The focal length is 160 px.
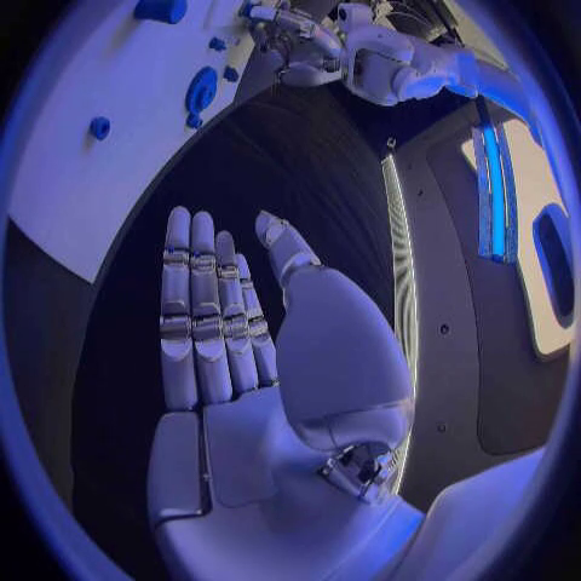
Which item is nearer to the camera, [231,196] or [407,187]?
[231,196]

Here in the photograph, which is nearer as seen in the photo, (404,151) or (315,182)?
(315,182)

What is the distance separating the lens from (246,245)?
2.182 ft

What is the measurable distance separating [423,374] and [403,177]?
2022mm

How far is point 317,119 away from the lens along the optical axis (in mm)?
1231

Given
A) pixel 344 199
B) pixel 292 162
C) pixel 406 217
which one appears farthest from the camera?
pixel 406 217

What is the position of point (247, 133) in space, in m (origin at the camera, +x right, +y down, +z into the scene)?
(-0.215, -0.703, 0.741)

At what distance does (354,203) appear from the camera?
124.1 cm

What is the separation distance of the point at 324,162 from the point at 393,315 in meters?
1.231

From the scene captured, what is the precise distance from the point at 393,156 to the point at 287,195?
7.973 feet

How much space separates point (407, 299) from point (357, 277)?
710 mm

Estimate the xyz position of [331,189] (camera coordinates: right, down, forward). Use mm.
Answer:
(330, -594, 1085)

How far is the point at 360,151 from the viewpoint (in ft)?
5.371

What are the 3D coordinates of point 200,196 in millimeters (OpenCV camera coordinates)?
(-344, -303, 565)

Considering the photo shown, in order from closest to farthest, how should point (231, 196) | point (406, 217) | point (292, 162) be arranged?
point (231, 196), point (292, 162), point (406, 217)

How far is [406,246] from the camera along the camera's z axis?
58.73 inches

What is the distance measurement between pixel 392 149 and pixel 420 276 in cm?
191.1

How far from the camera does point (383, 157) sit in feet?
7.029

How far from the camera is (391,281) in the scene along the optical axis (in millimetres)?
1423

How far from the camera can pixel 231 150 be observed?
0.671 metres

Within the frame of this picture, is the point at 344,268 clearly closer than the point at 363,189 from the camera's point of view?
Yes

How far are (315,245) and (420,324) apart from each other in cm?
121.0

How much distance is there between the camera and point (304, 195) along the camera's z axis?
2.991 feet
